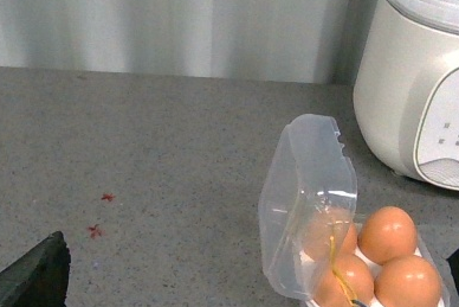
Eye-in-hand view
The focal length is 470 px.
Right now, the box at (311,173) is 168 millimetres from the gripper tips.
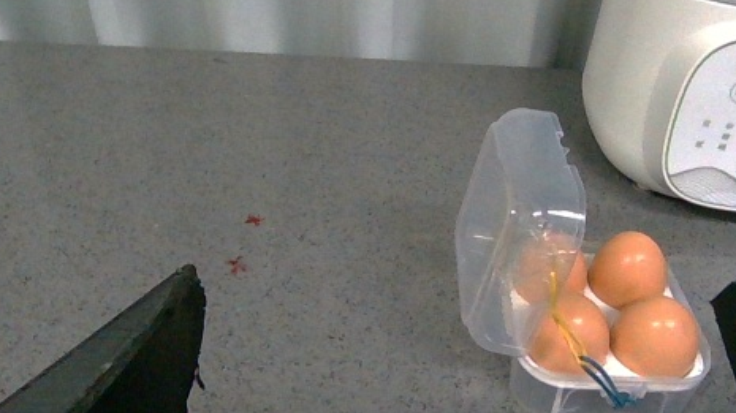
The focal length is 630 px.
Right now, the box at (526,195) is 166 millimetres from the gripper tips.
